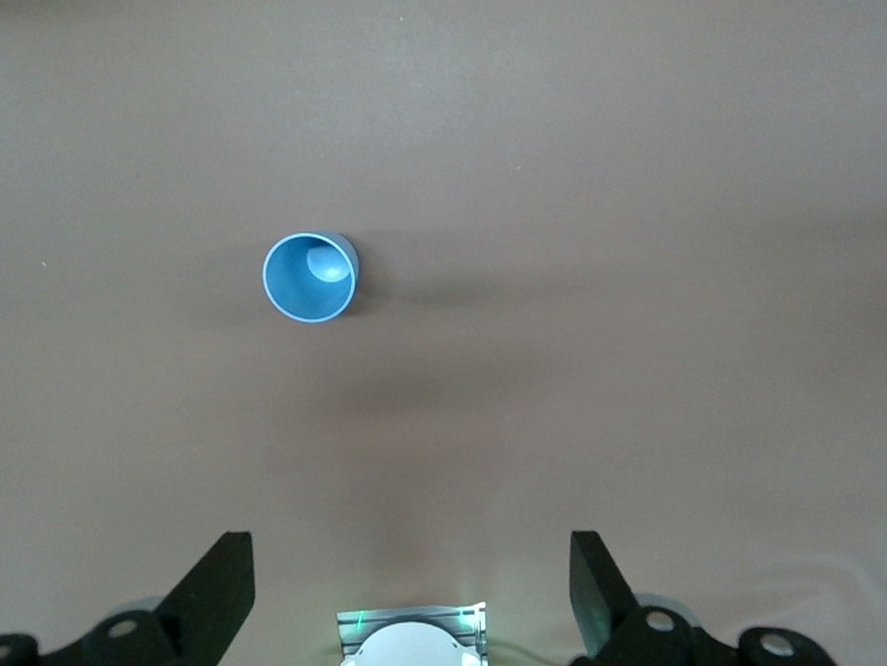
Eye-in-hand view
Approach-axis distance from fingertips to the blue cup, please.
Counting only the direction the gripper points, the blue cup is ahead of the jaw tips by 39.9 centimeters.
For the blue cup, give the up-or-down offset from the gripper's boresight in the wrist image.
In the wrist view, the vertical jog that puts the tool tip in line with the blue cup is 9.5 centimeters up.
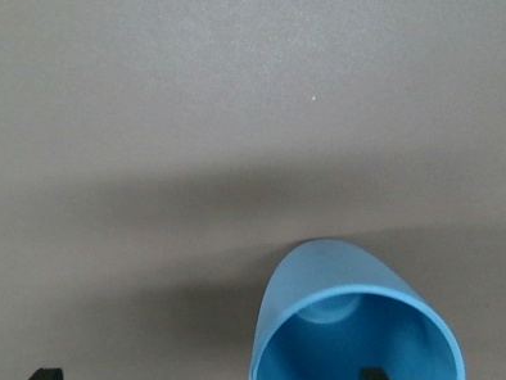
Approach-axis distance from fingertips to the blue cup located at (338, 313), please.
Counting only the direction the gripper points, the blue cup is ahead of the jaw tips by 11.9 centimeters.
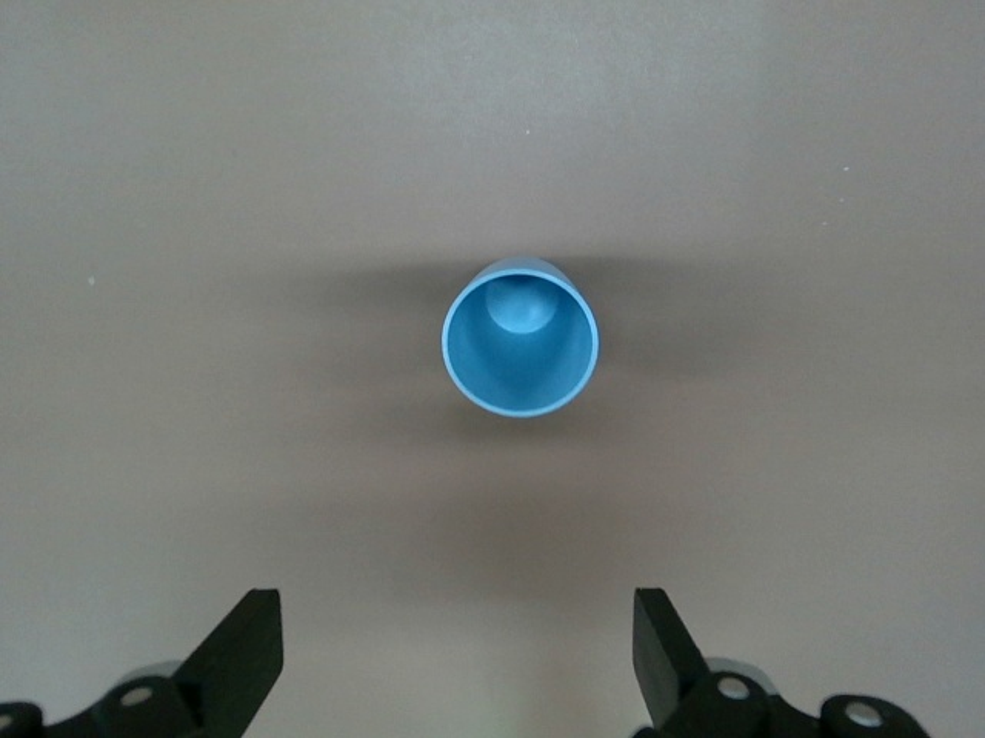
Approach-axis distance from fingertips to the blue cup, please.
Counting only the direction the gripper points, the blue cup is ahead of the jaw tips by 24.4 centimeters.
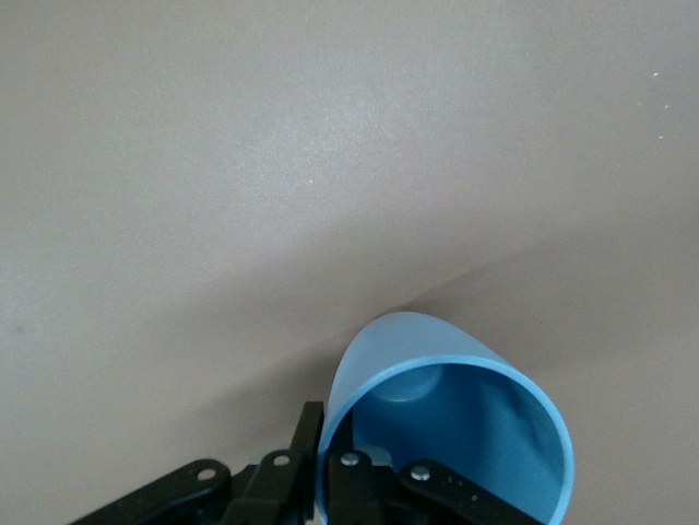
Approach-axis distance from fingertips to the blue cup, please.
Counting only the direction the gripper points, the blue cup is ahead of the jaw tips by 5.9 centimeters.
